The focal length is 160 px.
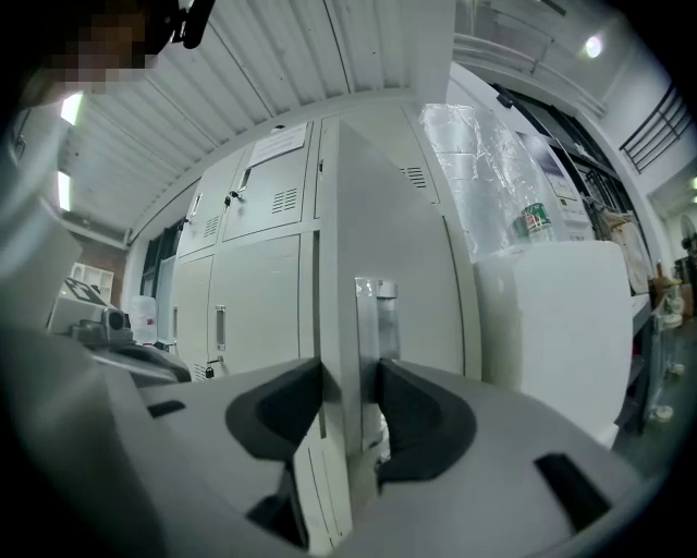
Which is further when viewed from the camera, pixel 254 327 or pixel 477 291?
pixel 254 327

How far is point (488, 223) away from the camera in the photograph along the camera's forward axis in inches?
11.99

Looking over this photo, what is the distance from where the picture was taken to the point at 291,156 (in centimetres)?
39.9

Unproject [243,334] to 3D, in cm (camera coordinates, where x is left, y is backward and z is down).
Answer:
(24.3, -31.7, 12.2)

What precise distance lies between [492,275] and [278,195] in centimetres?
49.2

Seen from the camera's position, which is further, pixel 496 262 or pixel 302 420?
pixel 496 262

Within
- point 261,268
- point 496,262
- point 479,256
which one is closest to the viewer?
point 496,262

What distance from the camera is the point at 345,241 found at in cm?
10.5

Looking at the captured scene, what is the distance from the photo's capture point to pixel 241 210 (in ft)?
1.30

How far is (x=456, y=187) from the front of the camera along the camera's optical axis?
338mm

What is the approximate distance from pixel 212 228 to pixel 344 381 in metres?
0.59

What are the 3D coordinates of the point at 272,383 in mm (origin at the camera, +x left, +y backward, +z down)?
(37, -64, 48)

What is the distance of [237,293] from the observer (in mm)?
340

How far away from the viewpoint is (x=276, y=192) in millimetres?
378

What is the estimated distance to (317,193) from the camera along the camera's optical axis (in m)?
0.35

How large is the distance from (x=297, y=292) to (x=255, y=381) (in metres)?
0.26

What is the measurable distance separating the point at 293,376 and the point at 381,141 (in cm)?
49.9
